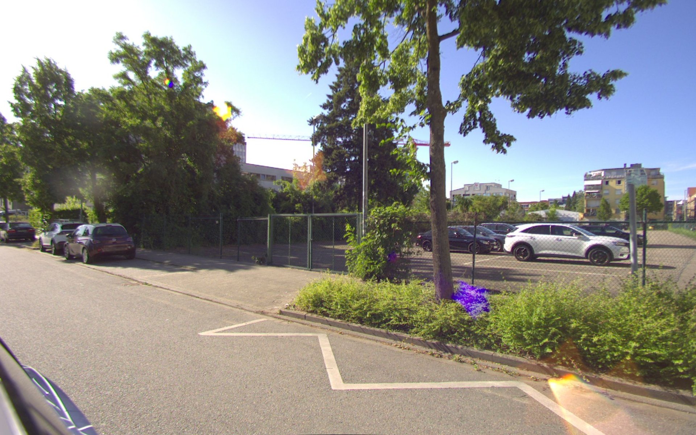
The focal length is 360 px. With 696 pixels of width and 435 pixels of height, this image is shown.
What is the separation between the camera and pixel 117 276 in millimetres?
11009

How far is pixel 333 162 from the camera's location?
120ft

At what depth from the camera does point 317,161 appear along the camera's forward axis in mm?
39382

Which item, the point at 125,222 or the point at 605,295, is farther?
the point at 125,222

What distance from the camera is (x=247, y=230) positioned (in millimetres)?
24516

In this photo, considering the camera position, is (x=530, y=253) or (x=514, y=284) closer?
(x=514, y=284)

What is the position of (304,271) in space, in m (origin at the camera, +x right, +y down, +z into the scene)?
(-1.21, 1.70, 11.46)

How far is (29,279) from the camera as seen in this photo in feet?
34.0

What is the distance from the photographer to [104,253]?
45.1 feet

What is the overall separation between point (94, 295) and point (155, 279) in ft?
7.34

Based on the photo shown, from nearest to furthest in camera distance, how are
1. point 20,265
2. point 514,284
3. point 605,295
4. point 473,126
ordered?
point 473,126 < point 605,295 < point 514,284 < point 20,265

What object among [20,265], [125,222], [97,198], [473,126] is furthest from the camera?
[97,198]

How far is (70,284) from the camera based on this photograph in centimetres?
966

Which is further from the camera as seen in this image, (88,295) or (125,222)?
(125,222)

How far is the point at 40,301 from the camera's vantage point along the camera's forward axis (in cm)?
733

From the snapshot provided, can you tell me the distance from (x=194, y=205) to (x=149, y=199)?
2.90 metres

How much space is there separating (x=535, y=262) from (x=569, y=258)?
1218 millimetres

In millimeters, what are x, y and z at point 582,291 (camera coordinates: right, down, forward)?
(5401, 1639, 8133)

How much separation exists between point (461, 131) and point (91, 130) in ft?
70.6

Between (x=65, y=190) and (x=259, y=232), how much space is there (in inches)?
439

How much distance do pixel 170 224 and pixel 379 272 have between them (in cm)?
1673

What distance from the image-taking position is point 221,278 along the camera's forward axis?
33.7 feet

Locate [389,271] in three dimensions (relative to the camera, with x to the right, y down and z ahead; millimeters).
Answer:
(1195, 1375, 9301)
